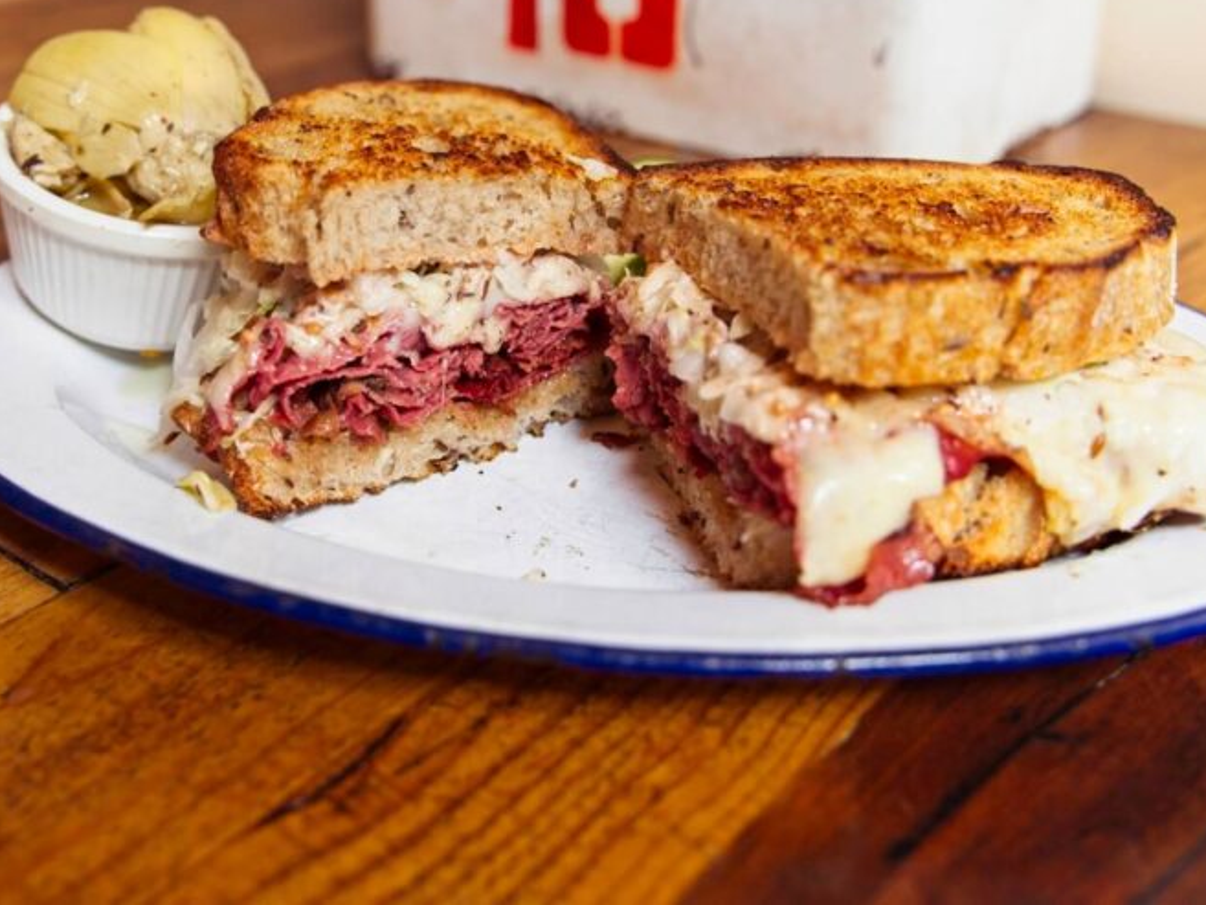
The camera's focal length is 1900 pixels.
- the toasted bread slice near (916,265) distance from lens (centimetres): 36
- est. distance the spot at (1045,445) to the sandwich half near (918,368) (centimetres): 3
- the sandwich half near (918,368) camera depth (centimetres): 35
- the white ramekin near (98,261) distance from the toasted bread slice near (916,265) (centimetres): 19
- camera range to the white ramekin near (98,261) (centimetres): 43
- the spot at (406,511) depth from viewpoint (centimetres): 40
